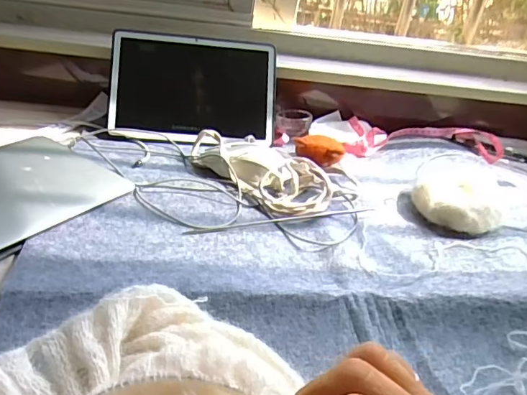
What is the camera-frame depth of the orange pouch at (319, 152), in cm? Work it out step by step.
Edge pixels: (295, 138), (340, 159)
Physical size parallel to the image plane ~ 6.8 cm
Size in pixels = sqrt((340 - 295)**2 + (159 - 138)**2) = 50 px
Focal length ~ 480 px
Depth = focal length * physical size / size in pixels = 480 * 6.8 / 50 = 65.3 cm
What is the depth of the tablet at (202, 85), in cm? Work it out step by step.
Edge pixels: (109, 83), (275, 94)
Physical size parallel to the image plane ~ 24.3 cm
Size in pixels = sqrt((275 - 109)**2 + (94 - 83)**2) = 166 px
Depth = focal length * physical size / size in pixels = 480 * 24.3 / 166 = 70.3 cm
